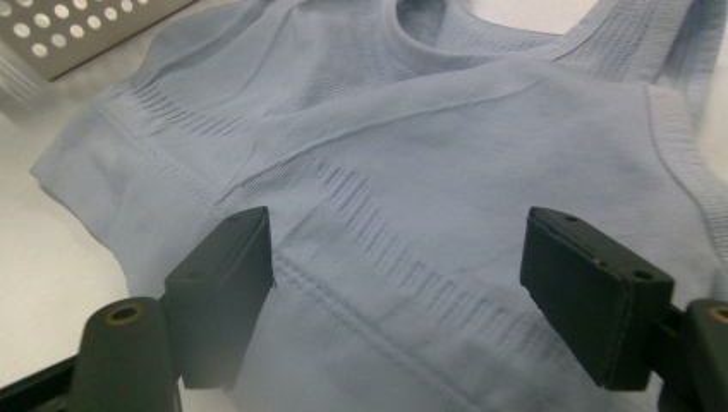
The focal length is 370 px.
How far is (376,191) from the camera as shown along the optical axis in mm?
152

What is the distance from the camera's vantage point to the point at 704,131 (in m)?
0.18

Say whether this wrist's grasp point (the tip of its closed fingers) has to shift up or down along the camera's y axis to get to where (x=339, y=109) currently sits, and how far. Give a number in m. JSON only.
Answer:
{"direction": "up", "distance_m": 0.050}

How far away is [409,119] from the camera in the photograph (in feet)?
0.54

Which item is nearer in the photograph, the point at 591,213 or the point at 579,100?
the point at 591,213

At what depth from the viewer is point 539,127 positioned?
15.8 cm

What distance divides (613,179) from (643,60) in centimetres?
12.3

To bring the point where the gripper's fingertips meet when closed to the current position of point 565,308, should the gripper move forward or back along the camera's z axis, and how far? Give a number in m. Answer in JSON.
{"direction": "back", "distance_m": 0.032}

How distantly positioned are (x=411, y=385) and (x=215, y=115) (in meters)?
0.16

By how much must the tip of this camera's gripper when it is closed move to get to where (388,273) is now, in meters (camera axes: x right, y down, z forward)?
(0.000, 0.018, 0.020)

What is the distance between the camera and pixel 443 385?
0.11 meters

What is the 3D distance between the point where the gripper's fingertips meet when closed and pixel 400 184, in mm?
44

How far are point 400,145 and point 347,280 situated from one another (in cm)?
6.4

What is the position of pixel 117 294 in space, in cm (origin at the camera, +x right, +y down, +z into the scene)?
(-11.5, 4.2, 17.4)

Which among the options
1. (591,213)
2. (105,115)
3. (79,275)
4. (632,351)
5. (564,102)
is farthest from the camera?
(105,115)

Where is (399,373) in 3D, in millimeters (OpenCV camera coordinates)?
(11, 51, 114)

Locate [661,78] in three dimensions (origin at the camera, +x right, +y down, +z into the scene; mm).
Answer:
(170, -73, 211)

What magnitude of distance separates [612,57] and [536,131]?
114 millimetres

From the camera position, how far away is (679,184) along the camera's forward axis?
0.14 meters

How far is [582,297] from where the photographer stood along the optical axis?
0.07 m

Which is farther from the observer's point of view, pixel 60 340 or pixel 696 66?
pixel 696 66

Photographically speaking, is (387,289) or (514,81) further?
(514,81)

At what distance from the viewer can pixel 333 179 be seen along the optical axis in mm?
154

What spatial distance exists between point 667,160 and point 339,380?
0.15 meters

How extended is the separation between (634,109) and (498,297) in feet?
0.37

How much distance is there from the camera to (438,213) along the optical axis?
14.5 centimetres

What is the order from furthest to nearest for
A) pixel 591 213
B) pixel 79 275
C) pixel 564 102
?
pixel 79 275, pixel 564 102, pixel 591 213
